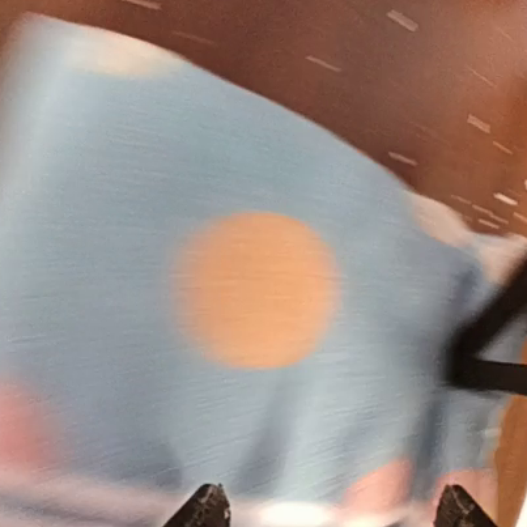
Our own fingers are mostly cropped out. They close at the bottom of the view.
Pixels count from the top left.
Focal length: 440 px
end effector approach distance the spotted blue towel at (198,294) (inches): 1.8
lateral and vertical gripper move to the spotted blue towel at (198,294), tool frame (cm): left by 3.8, up by 3.2
